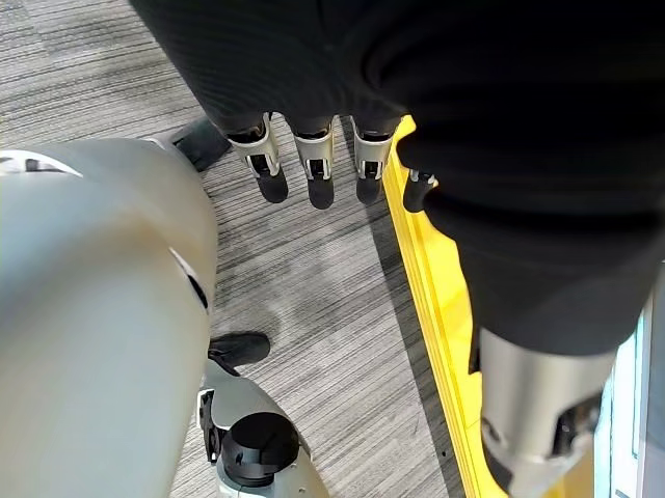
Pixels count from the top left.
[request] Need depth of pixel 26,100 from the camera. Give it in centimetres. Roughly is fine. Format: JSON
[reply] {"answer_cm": 44}
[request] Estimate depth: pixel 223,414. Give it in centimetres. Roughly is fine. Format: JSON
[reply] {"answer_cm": 34}
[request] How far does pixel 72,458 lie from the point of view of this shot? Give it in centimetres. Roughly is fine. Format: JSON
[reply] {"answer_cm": 8}
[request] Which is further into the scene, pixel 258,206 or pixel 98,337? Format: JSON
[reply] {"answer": "pixel 258,206"}
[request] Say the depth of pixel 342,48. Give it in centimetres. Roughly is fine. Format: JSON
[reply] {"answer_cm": 6}
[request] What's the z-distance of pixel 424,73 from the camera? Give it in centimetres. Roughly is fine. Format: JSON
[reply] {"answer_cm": 5}
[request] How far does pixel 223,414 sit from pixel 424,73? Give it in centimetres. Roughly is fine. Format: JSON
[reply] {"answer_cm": 37}
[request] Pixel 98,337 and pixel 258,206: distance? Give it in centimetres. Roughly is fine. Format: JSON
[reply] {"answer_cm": 53}
